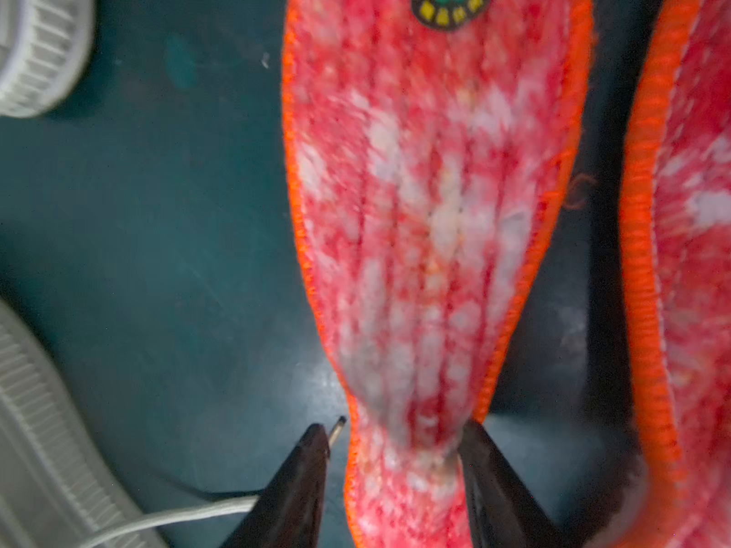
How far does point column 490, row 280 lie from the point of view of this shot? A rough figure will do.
Maybe 8 cm.
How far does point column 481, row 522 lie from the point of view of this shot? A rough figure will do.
Maybe 8 cm.
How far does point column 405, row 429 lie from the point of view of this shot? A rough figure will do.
Maybe 9 cm.
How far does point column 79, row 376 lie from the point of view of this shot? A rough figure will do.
Maybe 17 cm.
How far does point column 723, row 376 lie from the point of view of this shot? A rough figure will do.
Maybe 7 cm.
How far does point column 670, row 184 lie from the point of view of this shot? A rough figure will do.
Maybe 7 cm.
